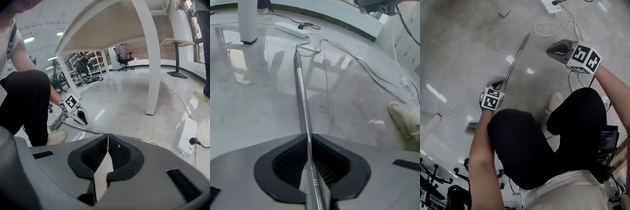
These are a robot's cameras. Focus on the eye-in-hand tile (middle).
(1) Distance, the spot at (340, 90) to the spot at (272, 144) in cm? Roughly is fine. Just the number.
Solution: 22
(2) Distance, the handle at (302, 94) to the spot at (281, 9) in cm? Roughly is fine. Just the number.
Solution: 154
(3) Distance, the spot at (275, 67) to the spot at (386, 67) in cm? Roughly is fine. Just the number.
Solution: 75
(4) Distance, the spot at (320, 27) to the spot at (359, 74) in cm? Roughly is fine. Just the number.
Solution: 67
